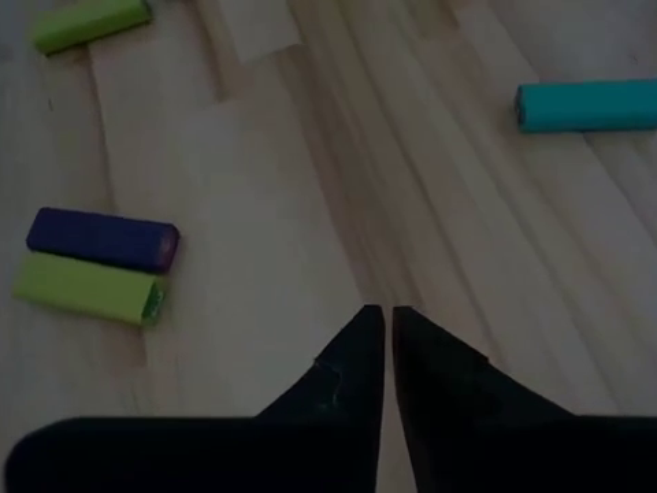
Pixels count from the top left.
Operator: If you push the yellow-green block seen at (97, 289) sideways from its left side, as seen from the camera, does it move toward the gripper or away from the gripper?
Robot: toward the gripper
Operator: Of the two ends of the x-interval covering the teal oblong plastic block seen at (602, 104) and the yellow-green block seen at (97, 289), which, left or right, is set by the yellow-green block seen at (97, 289)?
Robot: left
Operator: Which side of the teal oblong plastic block seen at (602, 104) is its far side from the gripper, right or left, as the camera sees it?
Robot: right
